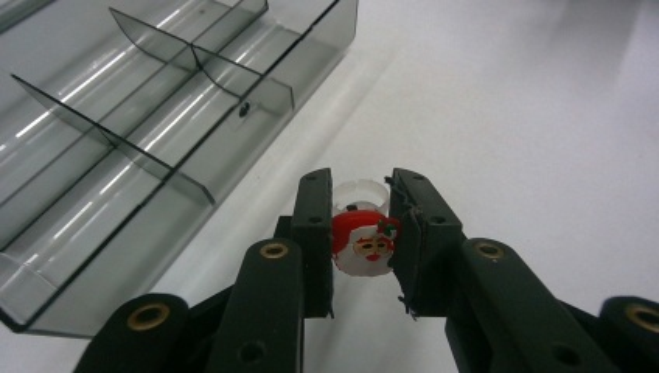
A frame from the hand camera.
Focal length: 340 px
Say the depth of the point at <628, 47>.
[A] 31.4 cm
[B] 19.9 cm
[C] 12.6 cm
B
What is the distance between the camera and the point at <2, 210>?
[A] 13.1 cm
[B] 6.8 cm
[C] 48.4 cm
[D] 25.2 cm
A
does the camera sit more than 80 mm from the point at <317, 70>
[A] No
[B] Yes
B
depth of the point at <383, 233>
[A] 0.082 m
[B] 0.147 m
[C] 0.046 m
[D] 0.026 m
A
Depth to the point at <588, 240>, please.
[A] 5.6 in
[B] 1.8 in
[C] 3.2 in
A
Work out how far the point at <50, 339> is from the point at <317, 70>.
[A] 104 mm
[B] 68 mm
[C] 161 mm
C
